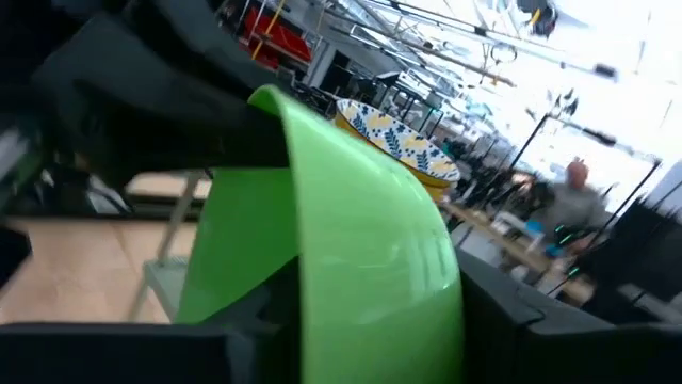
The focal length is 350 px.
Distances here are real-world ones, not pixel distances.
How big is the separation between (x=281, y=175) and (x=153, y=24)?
6.6 cm

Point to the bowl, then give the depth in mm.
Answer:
(362, 235), 72 mm

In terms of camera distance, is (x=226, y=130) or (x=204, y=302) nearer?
(x=226, y=130)

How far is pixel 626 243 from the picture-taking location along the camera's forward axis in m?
2.376

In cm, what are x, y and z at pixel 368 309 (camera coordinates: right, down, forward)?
(0.5, 2.3, 6.6)

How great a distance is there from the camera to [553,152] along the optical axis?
3.175 metres

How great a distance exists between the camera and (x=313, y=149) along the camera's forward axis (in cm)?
7.7

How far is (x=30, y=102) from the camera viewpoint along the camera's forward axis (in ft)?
0.318

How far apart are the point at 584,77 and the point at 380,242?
13.094ft

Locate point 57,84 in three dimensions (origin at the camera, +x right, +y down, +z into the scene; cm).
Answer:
(-8.1, -3.0, 9.6)

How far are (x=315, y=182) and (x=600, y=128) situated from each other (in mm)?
3806

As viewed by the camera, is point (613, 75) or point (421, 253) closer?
point (421, 253)

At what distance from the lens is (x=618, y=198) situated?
8.990 ft

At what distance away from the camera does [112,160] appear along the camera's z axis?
0.111 metres

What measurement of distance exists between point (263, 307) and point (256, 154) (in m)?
0.067

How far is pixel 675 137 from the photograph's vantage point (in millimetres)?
2607

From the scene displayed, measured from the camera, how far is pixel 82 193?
57.0 centimetres

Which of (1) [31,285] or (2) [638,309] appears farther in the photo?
(2) [638,309]
